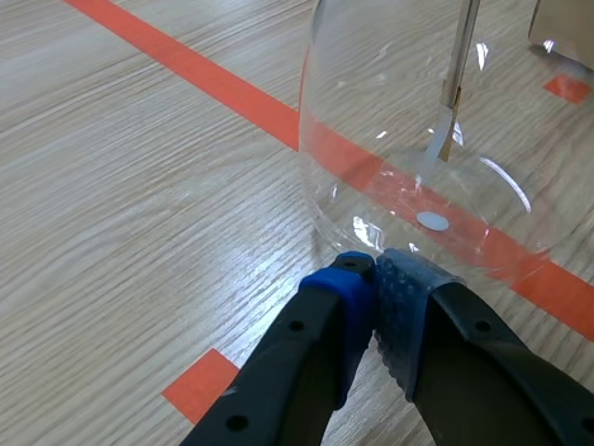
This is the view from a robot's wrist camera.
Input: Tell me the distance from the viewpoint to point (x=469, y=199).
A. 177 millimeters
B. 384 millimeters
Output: A
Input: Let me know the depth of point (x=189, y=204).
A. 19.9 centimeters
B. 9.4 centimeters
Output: A
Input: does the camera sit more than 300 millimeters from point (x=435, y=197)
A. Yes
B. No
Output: B
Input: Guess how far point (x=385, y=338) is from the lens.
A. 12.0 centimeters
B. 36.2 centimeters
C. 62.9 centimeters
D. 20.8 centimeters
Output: A
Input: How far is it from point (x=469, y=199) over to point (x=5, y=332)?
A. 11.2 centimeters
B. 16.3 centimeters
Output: B
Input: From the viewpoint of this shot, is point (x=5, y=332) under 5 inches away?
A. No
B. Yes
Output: A
